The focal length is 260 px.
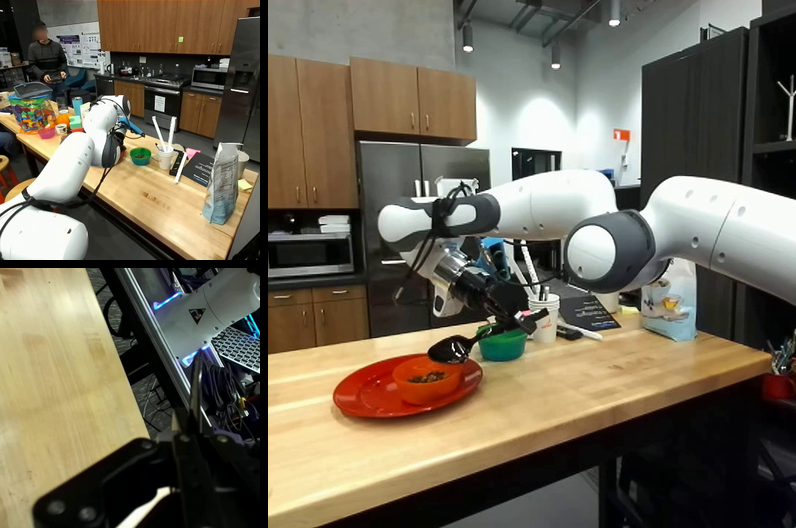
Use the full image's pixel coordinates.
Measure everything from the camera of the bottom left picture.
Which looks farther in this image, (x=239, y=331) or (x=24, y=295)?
(x=239, y=331)

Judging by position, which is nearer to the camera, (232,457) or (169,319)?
(232,457)

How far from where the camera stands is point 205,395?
0.712 metres

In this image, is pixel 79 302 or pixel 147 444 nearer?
pixel 147 444

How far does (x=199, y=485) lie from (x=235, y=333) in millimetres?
1039

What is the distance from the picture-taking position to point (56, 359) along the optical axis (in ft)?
0.883

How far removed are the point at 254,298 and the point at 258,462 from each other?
522 millimetres

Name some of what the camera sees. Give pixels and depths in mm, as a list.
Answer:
- thin dark handle (196, 394): 153 mm

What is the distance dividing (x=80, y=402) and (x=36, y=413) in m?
0.050

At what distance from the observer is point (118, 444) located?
28.3 cm

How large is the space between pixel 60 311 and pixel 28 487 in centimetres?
19.0

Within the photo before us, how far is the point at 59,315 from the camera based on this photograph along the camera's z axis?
0.296m

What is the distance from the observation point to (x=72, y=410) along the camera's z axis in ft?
0.849

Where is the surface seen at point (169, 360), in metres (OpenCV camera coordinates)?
(0.091, -0.087, 0.606)

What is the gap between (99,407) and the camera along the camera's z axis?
285mm

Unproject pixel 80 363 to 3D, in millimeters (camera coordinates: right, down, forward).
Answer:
(-54, -37, 290)

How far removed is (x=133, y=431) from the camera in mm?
308

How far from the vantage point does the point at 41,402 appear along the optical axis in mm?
239
